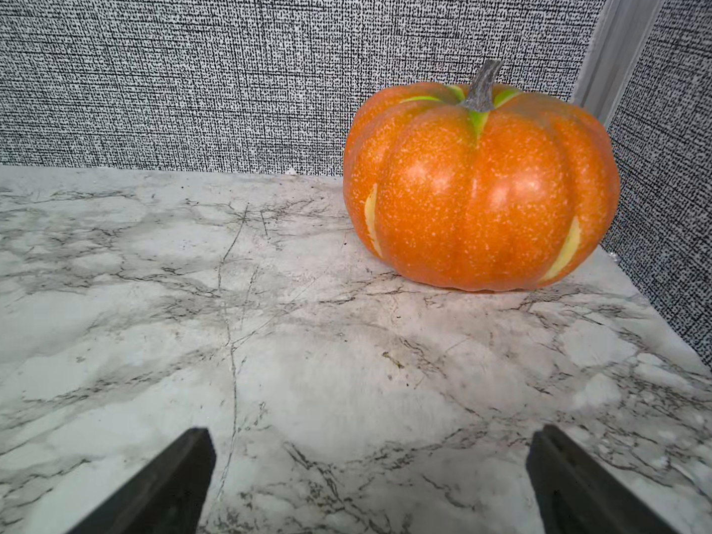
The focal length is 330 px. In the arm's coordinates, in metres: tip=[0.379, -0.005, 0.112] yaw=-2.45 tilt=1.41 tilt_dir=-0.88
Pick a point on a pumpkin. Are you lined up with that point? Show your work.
Pumpkin: at (475, 202)
Spot straight below the gripper: below the picture
Offset right in the picture ≈ 0.062 m
Offset up in the picture ≈ 0.141 m
Picture right, in the arm's axes = (cos(yaw), sin(yaw)) = (cos(-2.45), sin(-2.45)) = (-0.770, -0.638)
Picture up, in the arm's axes = (-sin(yaw), cos(yaw)) = (0.638, -0.770)
Move = offset right × picture right + offset up × picture up = 0.062 × (-0.770, -0.638) + 0.141 × (0.638, -0.770) = (0.042, -0.148) m
New position = tip + move = (0.379, -0.005) + (0.042, -0.148) = (0.421, -0.153) m
Distance to move = √(0.042² + (-0.148)²) = 0.154 m
Lined up (within 0.02 m)? 0.154 ≥ 0.02, so no
